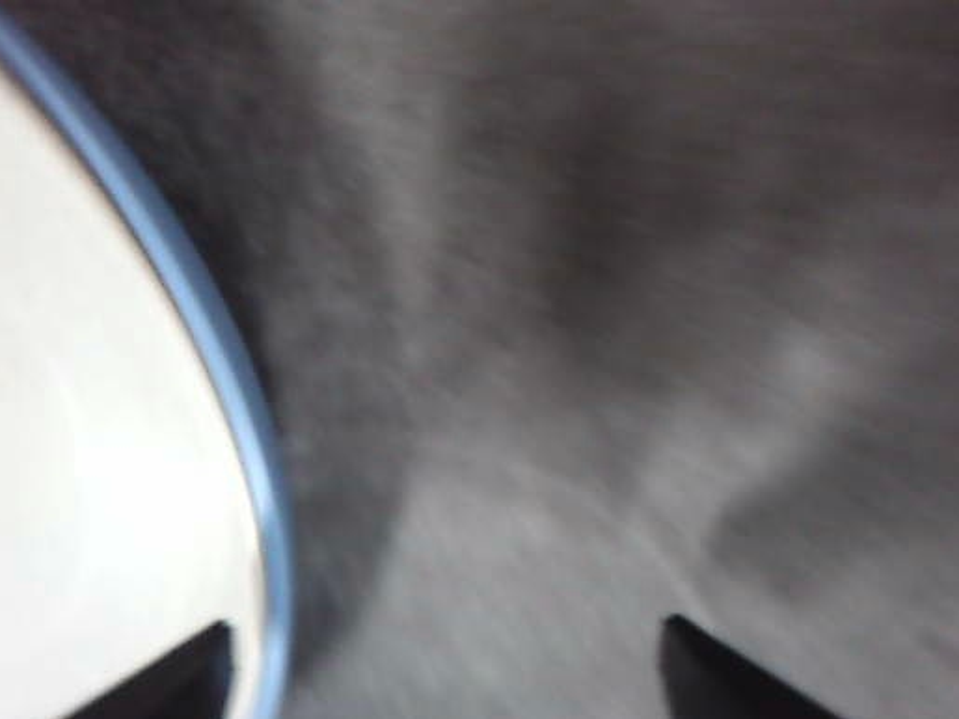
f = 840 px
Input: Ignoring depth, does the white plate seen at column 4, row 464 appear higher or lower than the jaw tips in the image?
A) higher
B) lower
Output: A
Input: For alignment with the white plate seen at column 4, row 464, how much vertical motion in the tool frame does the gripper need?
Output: up: 14 millimetres
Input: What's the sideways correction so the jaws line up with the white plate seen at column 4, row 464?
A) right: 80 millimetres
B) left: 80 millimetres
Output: B
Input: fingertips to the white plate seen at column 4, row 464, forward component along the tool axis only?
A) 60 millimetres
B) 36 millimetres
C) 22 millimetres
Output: B
